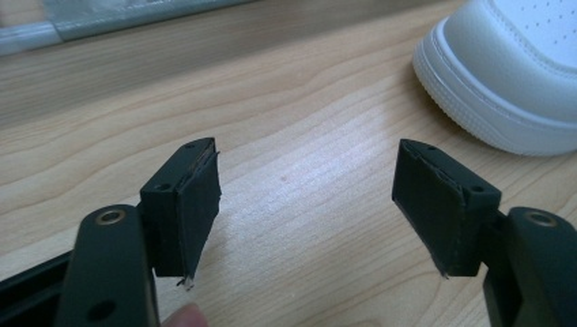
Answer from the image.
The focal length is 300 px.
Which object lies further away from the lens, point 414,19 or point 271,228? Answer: point 414,19
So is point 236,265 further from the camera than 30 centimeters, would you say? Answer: no
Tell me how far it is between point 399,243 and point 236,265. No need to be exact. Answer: 8 centimeters
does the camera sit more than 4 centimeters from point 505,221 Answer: yes
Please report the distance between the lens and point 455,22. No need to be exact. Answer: 16 centimeters
